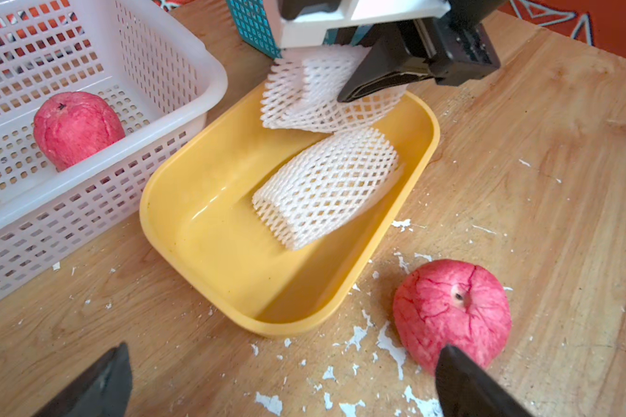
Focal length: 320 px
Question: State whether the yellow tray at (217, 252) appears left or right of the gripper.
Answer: left

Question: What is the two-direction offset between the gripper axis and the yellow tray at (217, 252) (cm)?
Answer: left by 5.7, then down by 8.5

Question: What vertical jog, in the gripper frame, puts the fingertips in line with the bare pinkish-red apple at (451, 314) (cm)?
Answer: down by 6.3

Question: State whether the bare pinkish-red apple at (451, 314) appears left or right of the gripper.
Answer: right

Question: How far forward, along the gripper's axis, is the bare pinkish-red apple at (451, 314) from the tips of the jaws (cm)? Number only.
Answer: 7.3

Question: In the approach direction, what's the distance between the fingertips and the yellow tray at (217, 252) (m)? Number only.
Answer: 0.155

